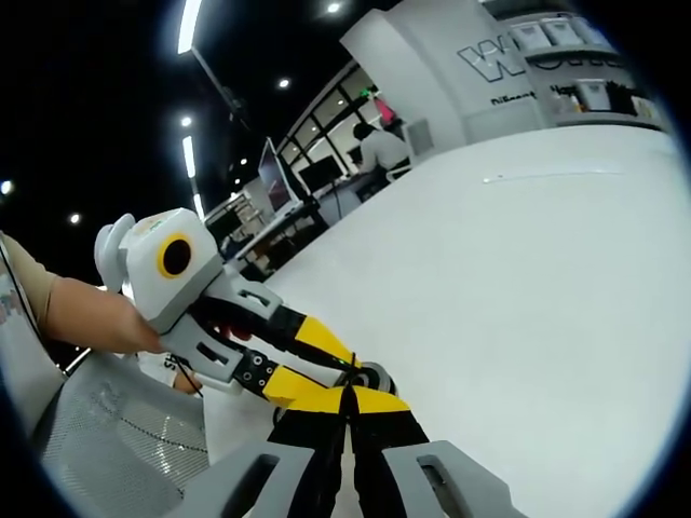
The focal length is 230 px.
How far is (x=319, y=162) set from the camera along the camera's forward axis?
7.804 ft

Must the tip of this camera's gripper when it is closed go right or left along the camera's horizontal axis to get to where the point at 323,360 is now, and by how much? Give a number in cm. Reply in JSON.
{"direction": "left", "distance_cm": 2.1}

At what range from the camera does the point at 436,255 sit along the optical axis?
24.7 centimetres

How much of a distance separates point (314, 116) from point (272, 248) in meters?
2.48

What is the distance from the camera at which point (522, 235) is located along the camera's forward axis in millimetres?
183

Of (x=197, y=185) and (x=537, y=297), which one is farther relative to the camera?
(x=197, y=185)

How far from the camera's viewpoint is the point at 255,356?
0.13 metres

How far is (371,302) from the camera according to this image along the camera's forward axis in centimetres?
24.0

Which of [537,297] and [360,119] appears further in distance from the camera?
[360,119]

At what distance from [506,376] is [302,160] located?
4.71 m

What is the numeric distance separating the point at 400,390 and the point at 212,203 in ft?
17.02

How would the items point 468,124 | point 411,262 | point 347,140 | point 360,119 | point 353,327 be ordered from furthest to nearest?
point 347,140 > point 360,119 > point 468,124 > point 411,262 > point 353,327

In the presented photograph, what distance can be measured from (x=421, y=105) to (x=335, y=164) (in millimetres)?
1231

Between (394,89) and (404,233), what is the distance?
91.31 inches

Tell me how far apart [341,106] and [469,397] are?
395.9 cm

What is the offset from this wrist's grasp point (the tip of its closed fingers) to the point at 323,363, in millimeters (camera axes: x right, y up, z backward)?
(-21, 1, -22)

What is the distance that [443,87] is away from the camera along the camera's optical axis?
57.42 inches

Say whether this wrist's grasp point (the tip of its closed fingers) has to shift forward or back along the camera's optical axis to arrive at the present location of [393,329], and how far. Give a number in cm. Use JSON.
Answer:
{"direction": "forward", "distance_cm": 6.2}

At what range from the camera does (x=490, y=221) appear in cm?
23.7

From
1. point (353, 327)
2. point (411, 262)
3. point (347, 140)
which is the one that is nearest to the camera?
point (353, 327)

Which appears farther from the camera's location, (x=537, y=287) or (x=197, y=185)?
(x=197, y=185)

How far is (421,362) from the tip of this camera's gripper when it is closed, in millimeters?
50

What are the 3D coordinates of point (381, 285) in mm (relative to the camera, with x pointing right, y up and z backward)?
(38, -13, -258)

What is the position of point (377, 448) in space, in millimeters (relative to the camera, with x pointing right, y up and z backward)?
(9, -54, -55)

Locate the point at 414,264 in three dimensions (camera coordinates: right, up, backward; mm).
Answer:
(76, 10, -256)

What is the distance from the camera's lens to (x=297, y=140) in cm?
389.7

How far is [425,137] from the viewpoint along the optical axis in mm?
1607
